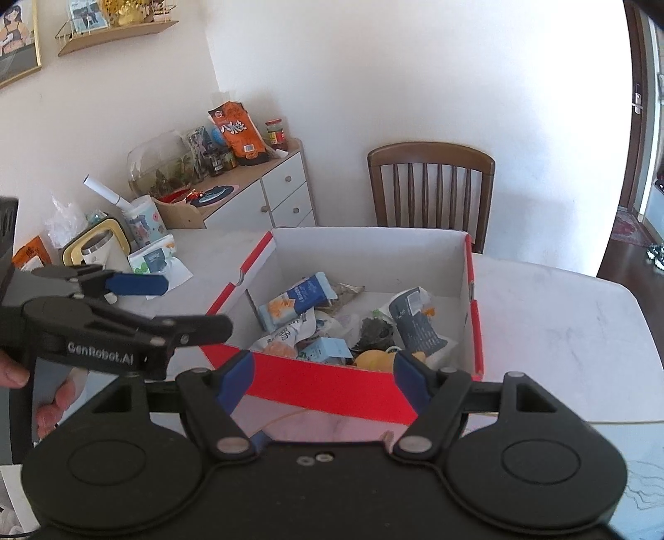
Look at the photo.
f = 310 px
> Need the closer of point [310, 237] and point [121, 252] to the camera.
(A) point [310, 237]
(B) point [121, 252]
A
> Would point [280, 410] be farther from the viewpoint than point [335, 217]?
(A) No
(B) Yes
A
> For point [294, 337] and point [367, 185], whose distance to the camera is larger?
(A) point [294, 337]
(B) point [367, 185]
B
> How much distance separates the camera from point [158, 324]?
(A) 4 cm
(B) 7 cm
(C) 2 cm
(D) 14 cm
D
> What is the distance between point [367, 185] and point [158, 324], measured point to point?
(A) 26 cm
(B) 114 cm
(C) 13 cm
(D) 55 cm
B
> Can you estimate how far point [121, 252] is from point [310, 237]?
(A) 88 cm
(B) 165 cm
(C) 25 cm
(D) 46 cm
D
